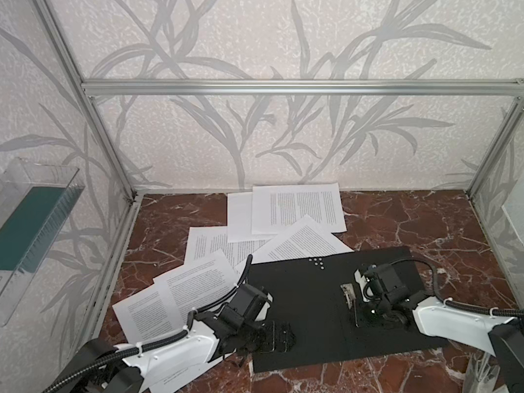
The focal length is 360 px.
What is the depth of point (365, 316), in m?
0.837
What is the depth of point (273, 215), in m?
1.173
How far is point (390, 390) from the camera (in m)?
0.836
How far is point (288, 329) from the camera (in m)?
0.797
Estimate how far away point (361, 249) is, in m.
1.092
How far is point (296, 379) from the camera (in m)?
0.850
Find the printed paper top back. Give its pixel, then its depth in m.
(276, 208), 1.191 m
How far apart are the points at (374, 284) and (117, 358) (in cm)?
50.9
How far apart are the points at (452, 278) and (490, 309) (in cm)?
50.5
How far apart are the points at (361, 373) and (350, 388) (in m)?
0.047
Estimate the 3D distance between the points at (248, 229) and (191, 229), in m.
0.183
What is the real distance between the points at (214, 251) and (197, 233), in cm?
8.9
